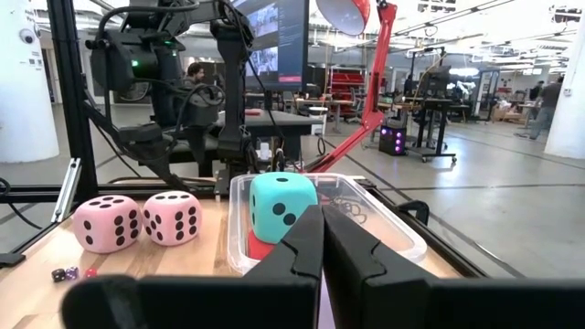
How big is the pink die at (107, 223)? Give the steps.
True span ≈ 9.8 cm
Edge pixels: (107, 196), (107, 252)
Span in the image = 252 - 196 = 56 px
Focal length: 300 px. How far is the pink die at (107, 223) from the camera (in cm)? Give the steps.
Depth = focal length * true span / span in the image = 300 * 9.8 / 56 = 52.5 cm
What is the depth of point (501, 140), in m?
5.82
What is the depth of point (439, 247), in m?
0.55
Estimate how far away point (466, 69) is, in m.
5.87
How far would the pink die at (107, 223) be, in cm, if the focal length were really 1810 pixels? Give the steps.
Depth = focal length * true span / span in the image = 1810 * 9.8 / 56 = 316.8 cm
